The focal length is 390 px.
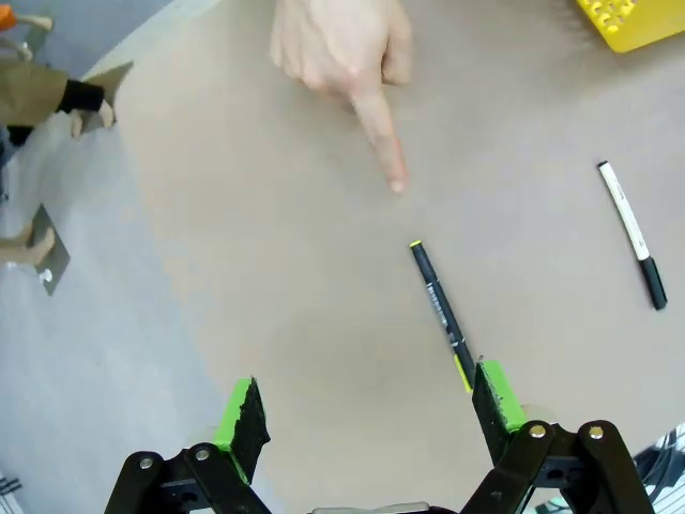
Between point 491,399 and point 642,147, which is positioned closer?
point 491,399

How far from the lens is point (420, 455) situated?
0.309 meters

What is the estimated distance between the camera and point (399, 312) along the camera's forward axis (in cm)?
30.8

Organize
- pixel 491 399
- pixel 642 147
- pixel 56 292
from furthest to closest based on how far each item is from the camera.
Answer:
1. pixel 56 292
2. pixel 642 147
3. pixel 491 399

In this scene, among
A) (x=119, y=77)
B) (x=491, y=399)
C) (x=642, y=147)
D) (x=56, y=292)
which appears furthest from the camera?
(x=56, y=292)

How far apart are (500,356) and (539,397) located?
56 millimetres

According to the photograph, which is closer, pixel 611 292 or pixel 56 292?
pixel 611 292

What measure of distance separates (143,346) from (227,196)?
1.304 metres

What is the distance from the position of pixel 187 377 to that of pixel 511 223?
1354 millimetres

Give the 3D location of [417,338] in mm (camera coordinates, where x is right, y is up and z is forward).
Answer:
(63, -64, 305)

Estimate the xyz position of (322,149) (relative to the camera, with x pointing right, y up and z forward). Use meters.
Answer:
(-0.015, 0.092, 0.315)

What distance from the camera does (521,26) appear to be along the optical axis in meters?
0.271

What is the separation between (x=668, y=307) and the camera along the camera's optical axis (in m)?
0.255

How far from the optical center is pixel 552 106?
10.68 inches

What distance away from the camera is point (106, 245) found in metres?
1.400

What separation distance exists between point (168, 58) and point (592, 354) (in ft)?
1.642

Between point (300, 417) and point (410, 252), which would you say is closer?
point (410, 252)

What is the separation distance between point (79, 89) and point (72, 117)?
0.280 meters

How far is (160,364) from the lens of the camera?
1.363m

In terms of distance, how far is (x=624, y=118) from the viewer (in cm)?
25.6

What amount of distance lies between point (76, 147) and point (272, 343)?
5.573 feet

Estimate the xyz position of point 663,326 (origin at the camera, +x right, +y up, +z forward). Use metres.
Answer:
(0.289, -0.059, 0.257)

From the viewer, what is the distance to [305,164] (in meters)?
0.319
